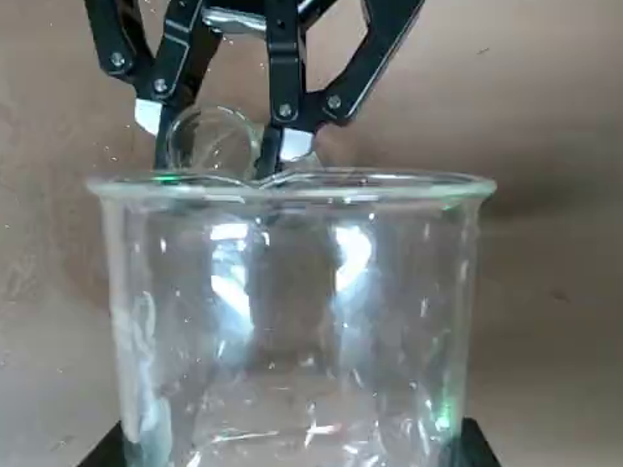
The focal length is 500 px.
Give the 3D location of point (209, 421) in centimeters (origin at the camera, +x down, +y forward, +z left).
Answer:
(6.6, 17.2, 3.6)

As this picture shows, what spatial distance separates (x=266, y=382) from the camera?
189mm

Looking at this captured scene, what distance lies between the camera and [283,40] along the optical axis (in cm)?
16.7

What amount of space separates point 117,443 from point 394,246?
13.6 cm

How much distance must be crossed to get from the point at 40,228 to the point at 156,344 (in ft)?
0.750

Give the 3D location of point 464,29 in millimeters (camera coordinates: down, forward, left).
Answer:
(-157, 391, -118)

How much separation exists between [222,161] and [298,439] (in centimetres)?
20.9

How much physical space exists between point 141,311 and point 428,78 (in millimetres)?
301

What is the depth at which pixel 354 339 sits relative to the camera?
0.690 feet

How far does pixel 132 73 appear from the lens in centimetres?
17.6

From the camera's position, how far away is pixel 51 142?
35.0 centimetres

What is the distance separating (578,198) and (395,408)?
0.281 meters

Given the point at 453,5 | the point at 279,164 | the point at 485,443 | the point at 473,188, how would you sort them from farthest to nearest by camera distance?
the point at 453,5 > the point at 473,188 > the point at 279,164 > the point at 485,443

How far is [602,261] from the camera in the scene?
0.404 metres

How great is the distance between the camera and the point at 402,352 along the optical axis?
22.7 centimetres

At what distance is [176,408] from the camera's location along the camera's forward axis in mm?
166

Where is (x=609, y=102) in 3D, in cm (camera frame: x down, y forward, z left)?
(-10.7, 40.7, -24.4)

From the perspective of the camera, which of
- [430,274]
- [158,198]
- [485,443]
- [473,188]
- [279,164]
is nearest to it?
[485,443]

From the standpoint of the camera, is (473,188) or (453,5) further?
(453,5)

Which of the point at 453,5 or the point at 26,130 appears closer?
the point at 26,130

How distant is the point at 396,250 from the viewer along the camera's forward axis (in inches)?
8.72

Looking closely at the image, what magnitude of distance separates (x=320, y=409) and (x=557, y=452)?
1.001ft

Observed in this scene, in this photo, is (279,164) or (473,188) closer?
(279,164)
